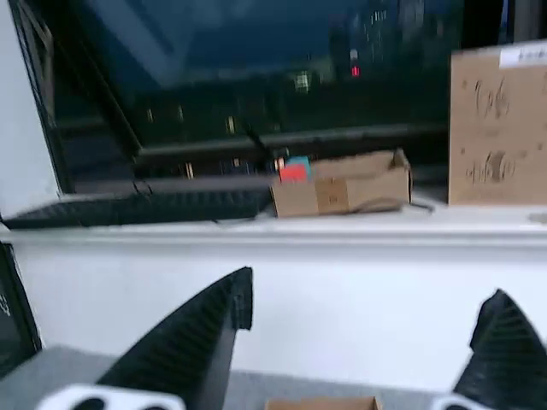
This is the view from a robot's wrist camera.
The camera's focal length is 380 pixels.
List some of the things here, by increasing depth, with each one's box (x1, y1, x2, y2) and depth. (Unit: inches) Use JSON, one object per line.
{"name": "cardboard box", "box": [449, 42, 547, 205], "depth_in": 19.7}
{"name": "cardboard box", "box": [272, 150, 412, 217], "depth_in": 20.4}
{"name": "black keyboard", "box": [3, 188, 272, 229], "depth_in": 23.6}
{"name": "red block", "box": [279, 164, 308, 182], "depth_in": 24.0}
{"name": "black monitor", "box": [26, 0, 503, 176], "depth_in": 28.4}
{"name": "black monitor", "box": [0, 243, 42, 379], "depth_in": 29.4}

